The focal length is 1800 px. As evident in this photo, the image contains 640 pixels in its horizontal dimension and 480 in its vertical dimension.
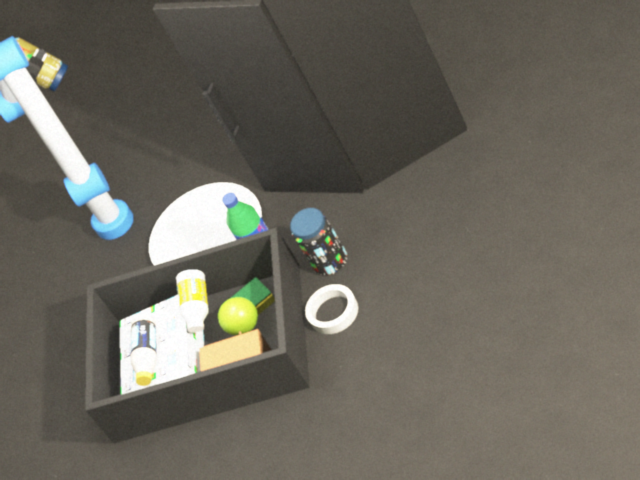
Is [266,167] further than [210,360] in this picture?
Yes

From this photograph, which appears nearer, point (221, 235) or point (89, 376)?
point (89, 376)

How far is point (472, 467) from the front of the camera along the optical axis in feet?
10.160

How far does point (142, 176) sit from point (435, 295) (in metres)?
0.802

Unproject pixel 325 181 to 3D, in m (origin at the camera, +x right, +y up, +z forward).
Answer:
(0.011, 0.116, 3.578)

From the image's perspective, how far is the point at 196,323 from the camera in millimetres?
3381

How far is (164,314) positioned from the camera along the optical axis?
3.461 m

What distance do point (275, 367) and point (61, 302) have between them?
24.63 inches

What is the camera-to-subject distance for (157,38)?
4097mm

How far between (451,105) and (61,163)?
791mm

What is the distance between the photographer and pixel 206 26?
128.93 inches

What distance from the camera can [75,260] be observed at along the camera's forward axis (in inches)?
147.90

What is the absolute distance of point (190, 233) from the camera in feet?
12.065

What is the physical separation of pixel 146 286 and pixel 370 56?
2.080 feet

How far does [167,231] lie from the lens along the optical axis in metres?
3.696

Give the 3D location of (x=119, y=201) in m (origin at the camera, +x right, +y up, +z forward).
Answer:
(-0.419, 0.080, 3.765)

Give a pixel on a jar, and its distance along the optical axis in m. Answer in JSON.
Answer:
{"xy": [318, 241], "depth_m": 3.398}
